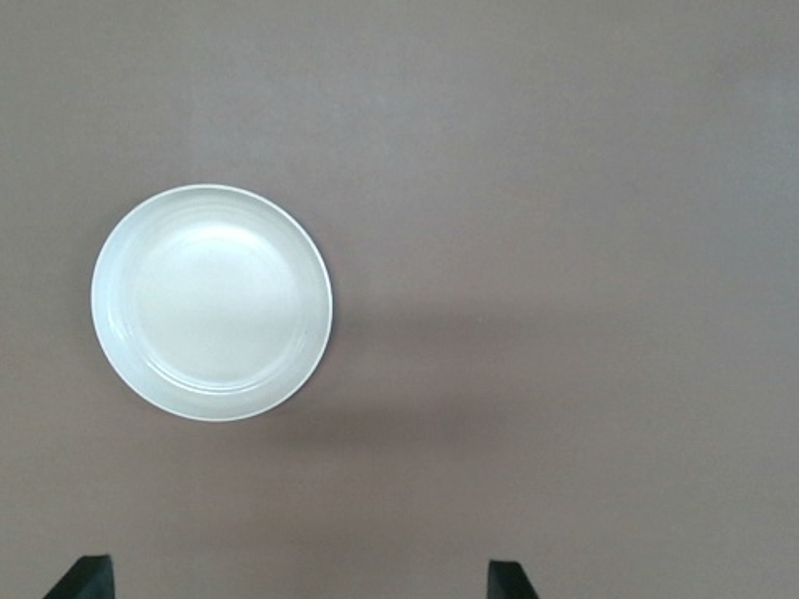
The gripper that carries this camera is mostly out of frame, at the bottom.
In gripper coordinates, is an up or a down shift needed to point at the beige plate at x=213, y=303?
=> up
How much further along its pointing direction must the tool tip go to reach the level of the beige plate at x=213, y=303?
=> 39 cm
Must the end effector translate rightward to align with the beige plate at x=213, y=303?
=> no
